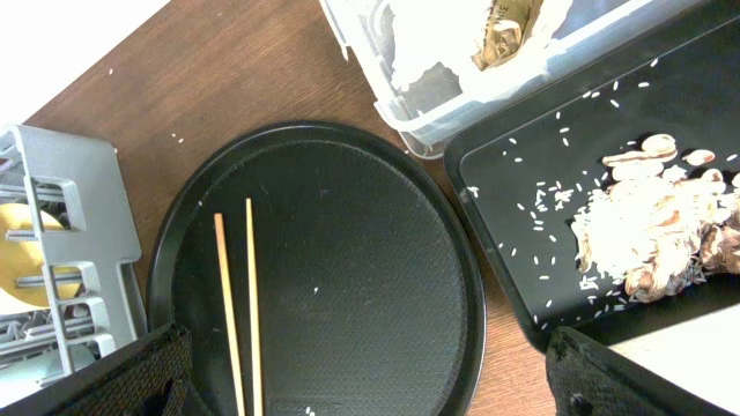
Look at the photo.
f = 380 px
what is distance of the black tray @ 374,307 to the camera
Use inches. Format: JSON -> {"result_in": 13.9}
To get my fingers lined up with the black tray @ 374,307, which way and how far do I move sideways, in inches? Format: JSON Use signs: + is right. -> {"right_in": 0.2}
